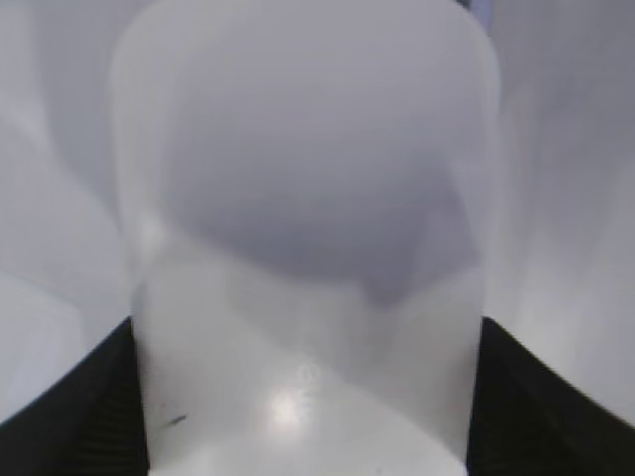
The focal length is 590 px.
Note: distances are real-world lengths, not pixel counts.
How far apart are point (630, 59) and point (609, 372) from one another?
0.312 ft

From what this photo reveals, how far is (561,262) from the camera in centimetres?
16.6

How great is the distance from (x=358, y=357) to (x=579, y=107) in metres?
0.09

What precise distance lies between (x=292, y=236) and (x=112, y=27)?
0.06 meters

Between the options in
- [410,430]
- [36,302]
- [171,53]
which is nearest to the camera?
[171,53]

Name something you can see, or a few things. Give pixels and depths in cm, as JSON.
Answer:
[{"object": "eraser", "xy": [308, 262], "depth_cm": 10.5}]

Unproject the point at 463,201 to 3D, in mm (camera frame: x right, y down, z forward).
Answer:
(26, -6, 104)

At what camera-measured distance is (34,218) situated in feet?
0.44

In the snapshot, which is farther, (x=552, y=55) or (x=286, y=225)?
(x=552, y=55)

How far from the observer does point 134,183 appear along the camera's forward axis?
0.326ft

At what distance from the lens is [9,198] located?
131mm

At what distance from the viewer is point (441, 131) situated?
0.10 metres

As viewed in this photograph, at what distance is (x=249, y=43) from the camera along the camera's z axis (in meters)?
0.09

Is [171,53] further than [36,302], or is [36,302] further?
[36,302]

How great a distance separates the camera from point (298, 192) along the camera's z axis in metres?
0.10

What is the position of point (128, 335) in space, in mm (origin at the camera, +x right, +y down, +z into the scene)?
(-33, 17, 104)

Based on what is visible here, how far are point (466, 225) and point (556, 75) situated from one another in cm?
6.2

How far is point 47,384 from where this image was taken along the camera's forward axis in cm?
15.1
